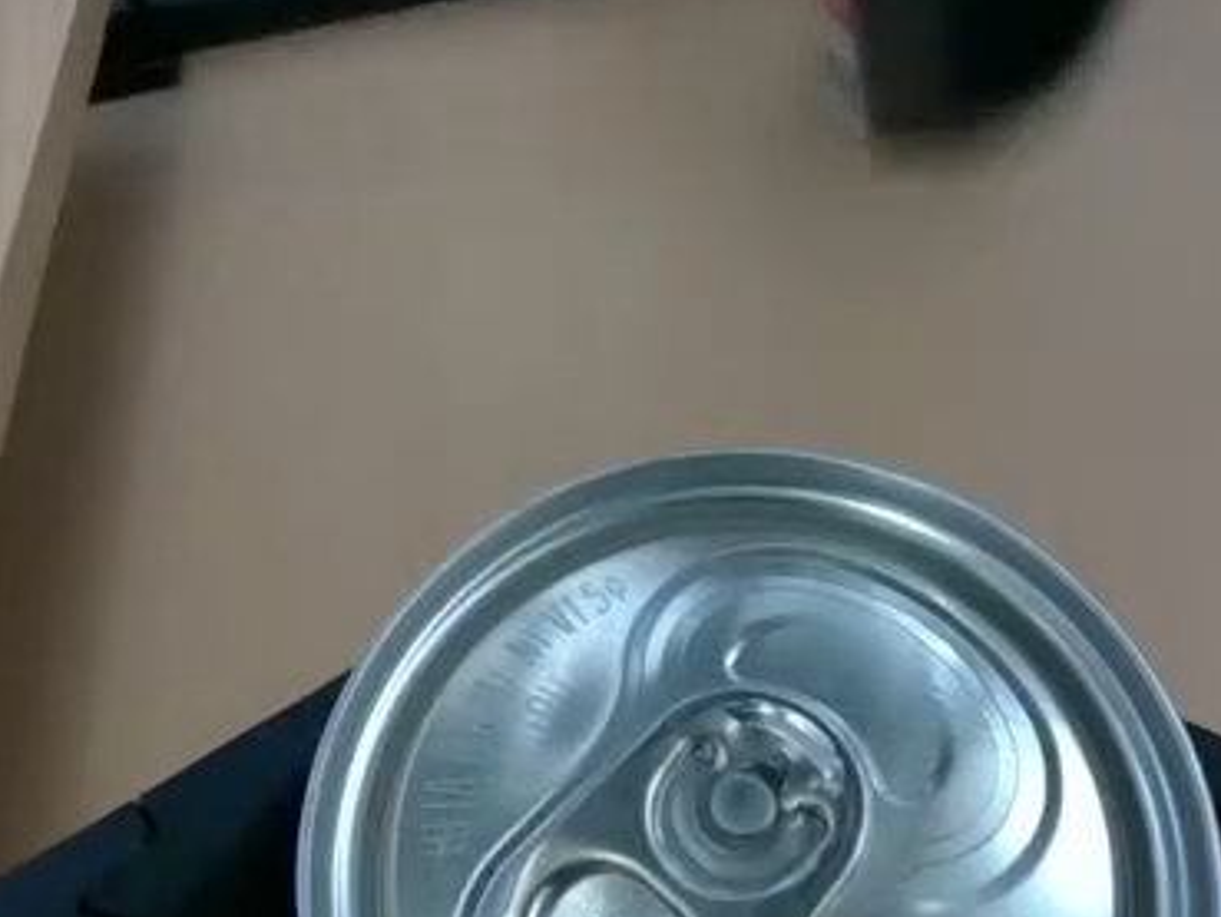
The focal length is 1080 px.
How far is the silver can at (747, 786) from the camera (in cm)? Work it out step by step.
Actual span ≈ 5.8 cm
Edge pixels: (312, 786), (1202, 786)
Span in the image = 1202 - 312 = 890 px
Distance = focal length · actual span / span in the image = 1080 · 5.8 / 890 = 7.0 cm
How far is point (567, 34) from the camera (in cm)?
30.3
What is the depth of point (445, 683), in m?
0.075
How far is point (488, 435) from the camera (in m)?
0.235
